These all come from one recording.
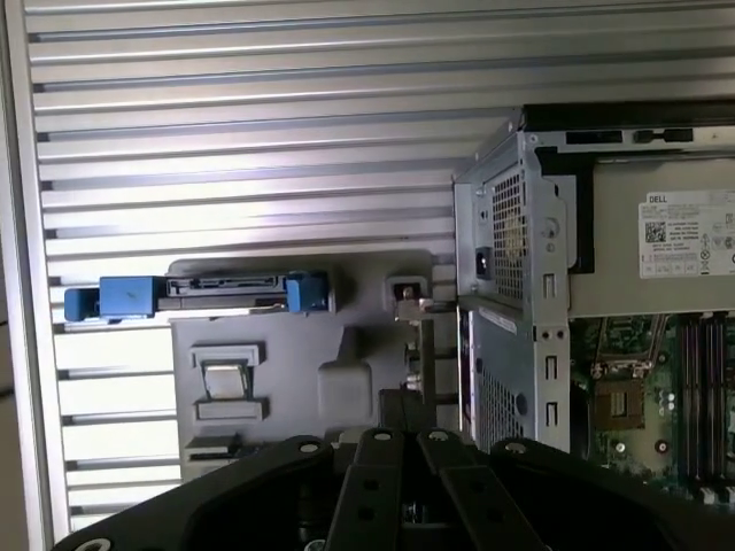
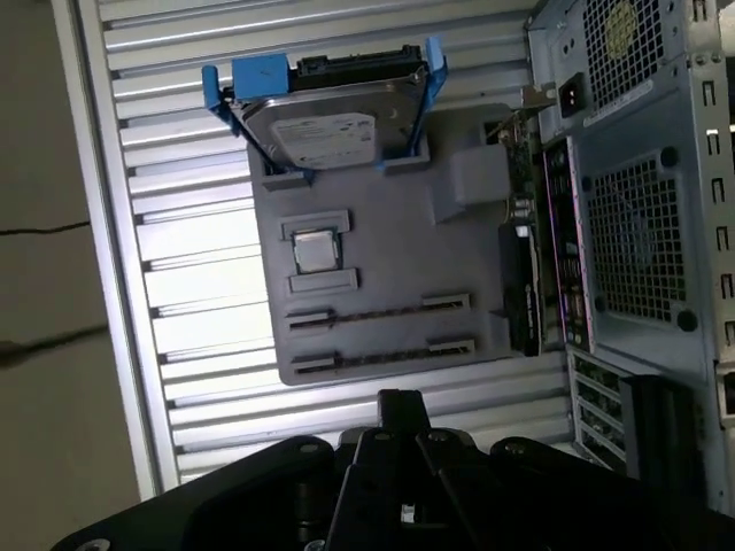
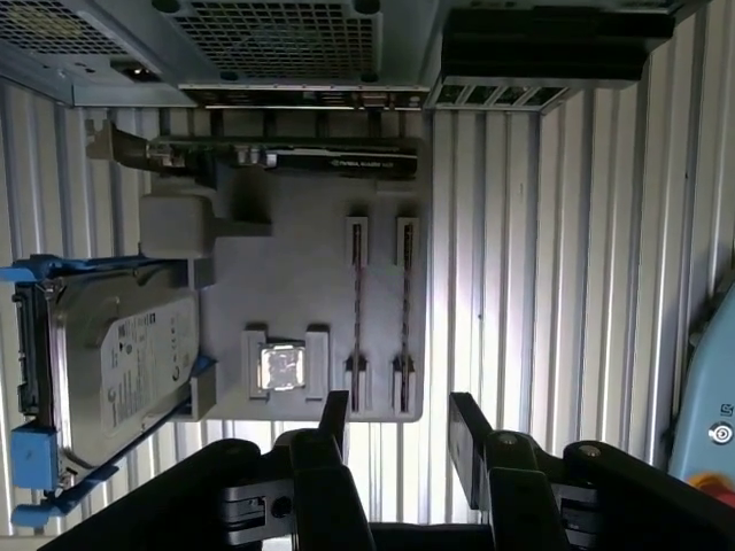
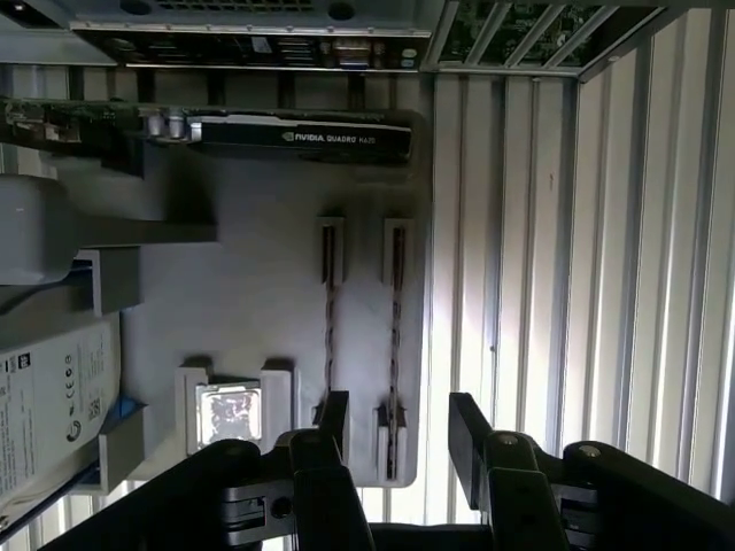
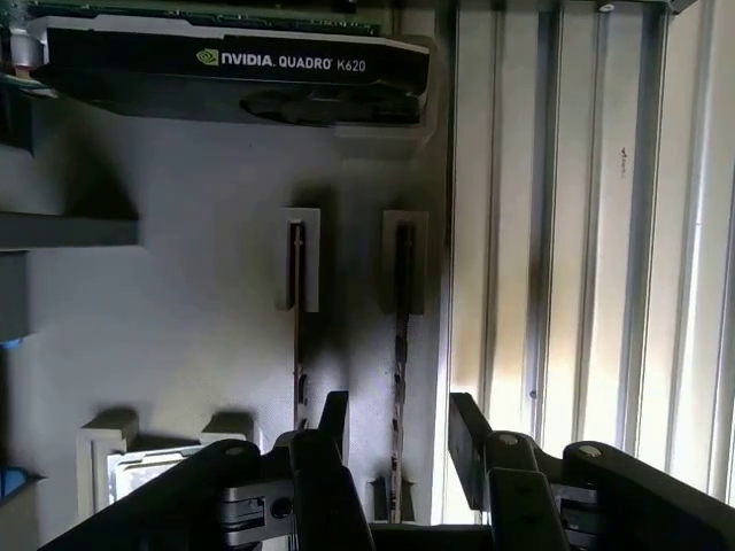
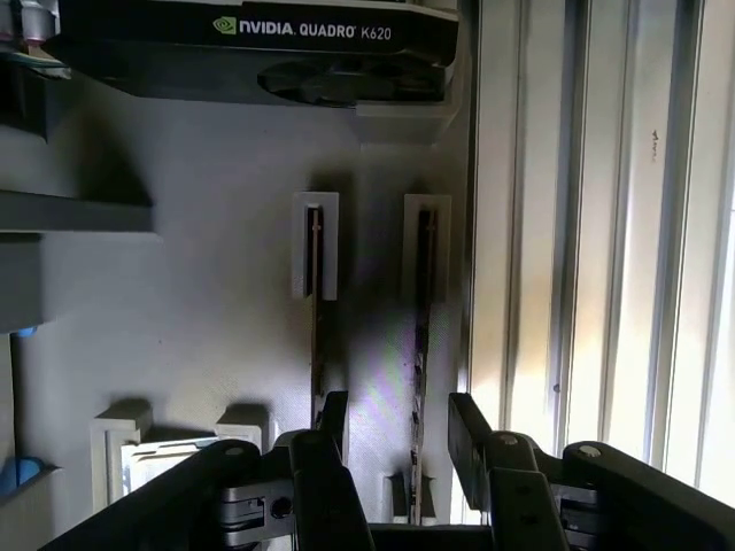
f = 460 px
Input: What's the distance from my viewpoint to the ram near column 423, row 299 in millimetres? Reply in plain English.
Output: The ram near column 423, row 299 appears at a camera distance of 169 millimeters.
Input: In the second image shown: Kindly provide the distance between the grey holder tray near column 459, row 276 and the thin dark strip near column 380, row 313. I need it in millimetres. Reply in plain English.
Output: The grey holder tray near column 459, row 276 and the thin dark strip near column 380, row 313 sit about 72 millimeters from each other.
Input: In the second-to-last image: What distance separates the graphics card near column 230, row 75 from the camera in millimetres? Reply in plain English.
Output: Relative to the camera, the graphics card near column 230, row 75 sits at a depth of 98 millimeters.
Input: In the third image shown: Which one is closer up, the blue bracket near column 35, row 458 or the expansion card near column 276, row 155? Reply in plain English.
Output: Of the two, the blue bracket near column 35, row 458 and the expansion card near column 276, row 155, the one nearest the camera is the blue bracket.
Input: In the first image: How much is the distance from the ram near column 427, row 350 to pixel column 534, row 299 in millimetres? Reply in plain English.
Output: The actual distance between the ram near column 427, row 350 and pixel column 534, row 299 is close to 123 millimeters.
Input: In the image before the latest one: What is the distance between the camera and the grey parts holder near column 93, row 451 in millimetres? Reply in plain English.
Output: The distance between the lens and the grey parts holder near column 93, row 451 is 173 millimeters.
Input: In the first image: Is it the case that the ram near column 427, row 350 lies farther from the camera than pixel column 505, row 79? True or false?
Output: false
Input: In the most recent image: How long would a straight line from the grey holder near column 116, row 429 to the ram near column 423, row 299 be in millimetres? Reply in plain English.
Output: The Euclidean distance from the grey holder near column 116, row 429 to the ram near column 423, row 299 measures 125 millimeters.
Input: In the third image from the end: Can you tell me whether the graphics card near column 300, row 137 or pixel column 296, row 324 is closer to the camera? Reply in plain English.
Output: Of the graphics card near column 300, row 137 and pixel column 296, row 324, the shallower in depth is the graphics card near column 300, row 137.
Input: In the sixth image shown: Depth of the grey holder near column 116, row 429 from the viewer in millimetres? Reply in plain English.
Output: The range from the camera to the grey holder near column 116, row 429 is 169 millimeters.
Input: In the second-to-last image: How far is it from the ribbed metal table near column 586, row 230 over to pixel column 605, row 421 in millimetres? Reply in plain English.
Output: Between the ribbed metal table near column 586, row 230 and pixel column 605, row 421, the distance is 81 millimeters.
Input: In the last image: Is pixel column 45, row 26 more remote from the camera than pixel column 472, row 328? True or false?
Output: false
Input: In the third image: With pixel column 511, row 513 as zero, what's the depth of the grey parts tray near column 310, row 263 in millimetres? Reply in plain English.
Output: The depth gap between pixel column 511, row 513 and the farther grey parts tray near column 310, row 263 is 261 millimeters.
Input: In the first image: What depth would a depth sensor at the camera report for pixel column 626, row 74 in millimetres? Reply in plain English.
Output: Pixel column 626, row 74 has a depth from the camera of 369 millimeters.
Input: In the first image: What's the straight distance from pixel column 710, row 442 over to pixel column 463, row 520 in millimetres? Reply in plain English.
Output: From pixel column 710, row 442 to pixel column 463, row 520 it is 407 millimeters.
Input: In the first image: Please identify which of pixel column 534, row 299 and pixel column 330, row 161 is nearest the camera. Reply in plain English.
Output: Between pixel column 534, row 299 and pixel column 330, row 161, the one more in the foreground is pixel column 534, row 299.
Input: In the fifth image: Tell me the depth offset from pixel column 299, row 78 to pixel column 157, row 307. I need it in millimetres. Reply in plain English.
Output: Pixel column 157, row 307 sits deeper in the scene than pixel column 299, row 78, by 78 millimeters.
